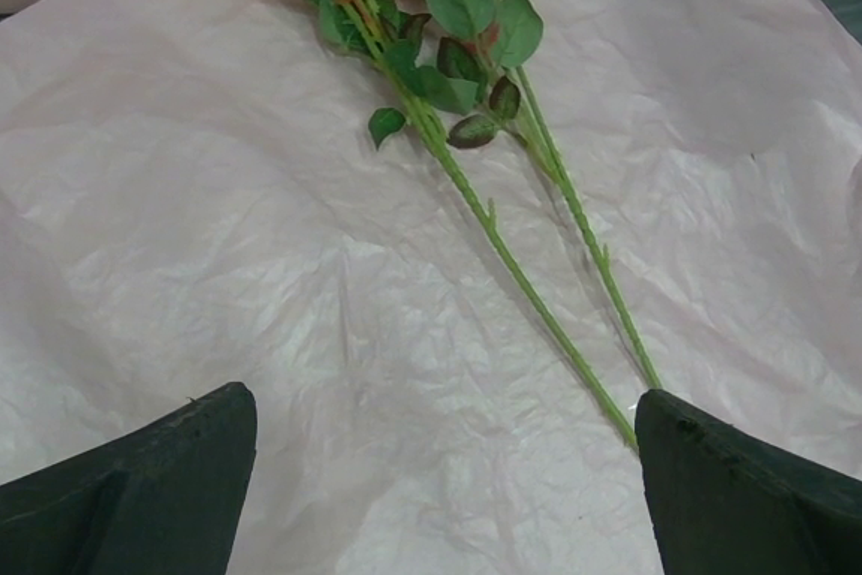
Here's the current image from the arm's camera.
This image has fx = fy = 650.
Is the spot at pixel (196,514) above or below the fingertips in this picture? Below
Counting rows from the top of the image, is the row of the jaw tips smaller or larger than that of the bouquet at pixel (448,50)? Larger
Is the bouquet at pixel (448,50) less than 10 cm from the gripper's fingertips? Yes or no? No
